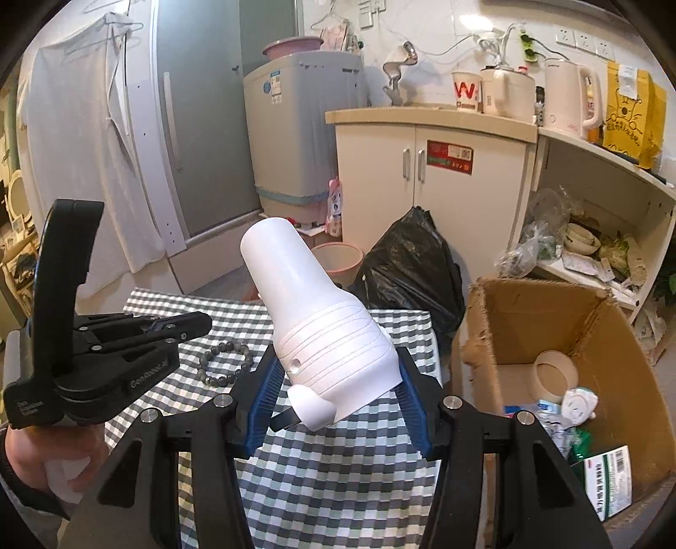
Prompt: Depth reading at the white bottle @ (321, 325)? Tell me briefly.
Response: I'd estimate 0.099 meters.

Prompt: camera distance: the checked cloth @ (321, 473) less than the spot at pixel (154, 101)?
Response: yep

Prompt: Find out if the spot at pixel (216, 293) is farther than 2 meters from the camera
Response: nope

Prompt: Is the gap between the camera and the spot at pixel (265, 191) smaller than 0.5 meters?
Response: nope

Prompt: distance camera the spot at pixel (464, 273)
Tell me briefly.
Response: About 0.767 meters from the camera.

